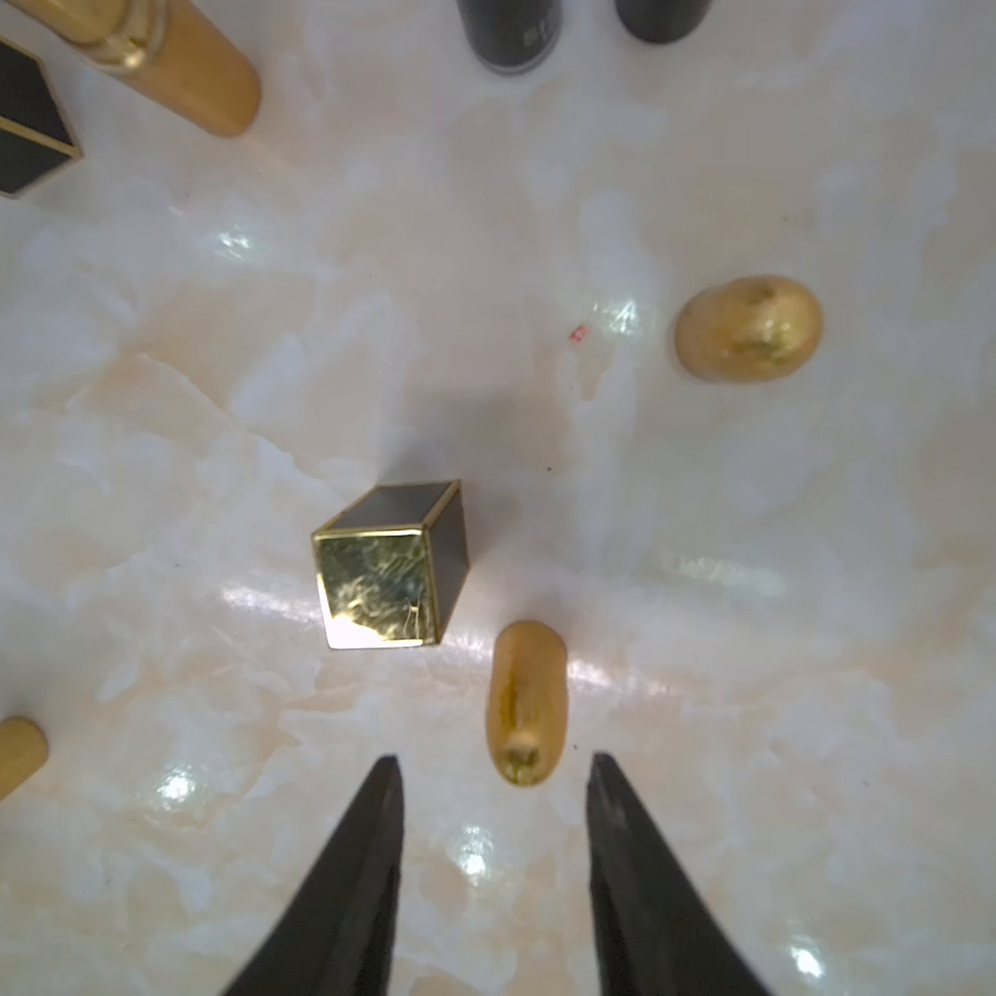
Query: The rounded gold cap @ (x=527, y=703) — real length, in m? Tell me briefly.
Result: Lengthwise, the rounded gold cap @ (x=527, y=703) comes in at around 0.038 m.
Query: Planning a pinch grasp: is the rounded gold cap @ (x=527, y=703) narrower than the 0.04 m finger gap?
Result: yes
Query: What's the depth of the square gold-and-black cap @ (x=390, y=566) in this frame, in m? Tell me briefly.
Result: Measured from the camera, the square gold-and-black cap @ (x=390, y=566) is 0.104 m away.
Query: Looking at this photo, what's the depth of the rounded gold cap @ (x=527, y=703), in m? Tell me briefly.
Result: The range from the camera to the rounded gold cap @ (x=527, y=703) is 0.114 m.
